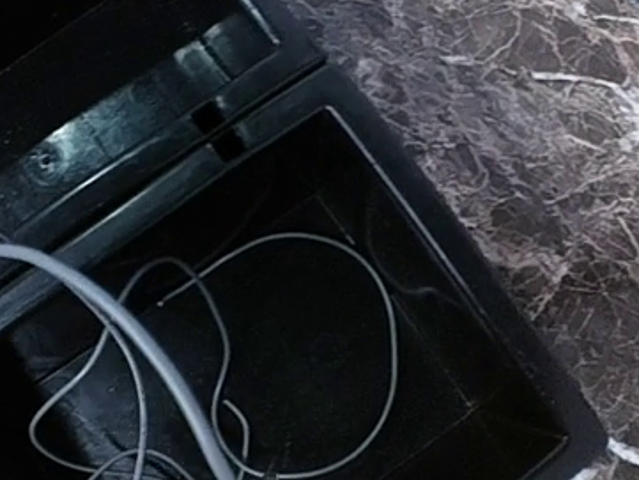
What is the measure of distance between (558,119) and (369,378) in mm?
128

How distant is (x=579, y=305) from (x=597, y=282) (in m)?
0.012

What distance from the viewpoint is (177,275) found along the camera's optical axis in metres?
0.207

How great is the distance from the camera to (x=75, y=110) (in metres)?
0.223

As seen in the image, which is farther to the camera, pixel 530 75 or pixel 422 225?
pixel 530 75

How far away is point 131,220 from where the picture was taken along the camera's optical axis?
139 mm

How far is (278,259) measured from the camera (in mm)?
215

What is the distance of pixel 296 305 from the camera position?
0.213 m

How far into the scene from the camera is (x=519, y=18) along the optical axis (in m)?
0.241

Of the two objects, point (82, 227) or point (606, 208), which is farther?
point (606, 208)

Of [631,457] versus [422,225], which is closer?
[422,225]

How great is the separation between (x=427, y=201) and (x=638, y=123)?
0.493 ft

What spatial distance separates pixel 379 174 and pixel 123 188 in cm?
6.2

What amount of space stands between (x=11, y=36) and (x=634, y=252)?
0.870ft

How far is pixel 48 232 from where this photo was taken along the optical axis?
138 millimetres

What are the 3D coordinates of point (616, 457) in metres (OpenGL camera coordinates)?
(0.118, -0.086, -0.210)

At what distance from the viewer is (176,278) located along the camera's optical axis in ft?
0.685

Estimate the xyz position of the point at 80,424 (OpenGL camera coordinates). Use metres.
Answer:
(-0.085, -0.068, -0.202)

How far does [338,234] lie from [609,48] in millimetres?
150

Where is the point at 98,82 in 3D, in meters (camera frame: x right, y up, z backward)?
(-0.088, 0.063, -0.225)

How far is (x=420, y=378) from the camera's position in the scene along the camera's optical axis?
20.9 centimetres

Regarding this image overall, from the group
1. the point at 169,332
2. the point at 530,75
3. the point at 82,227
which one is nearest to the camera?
the point at 82,227

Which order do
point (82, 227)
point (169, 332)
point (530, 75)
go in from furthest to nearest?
point (530, 75)
point (169, 332)
point (82, 227)
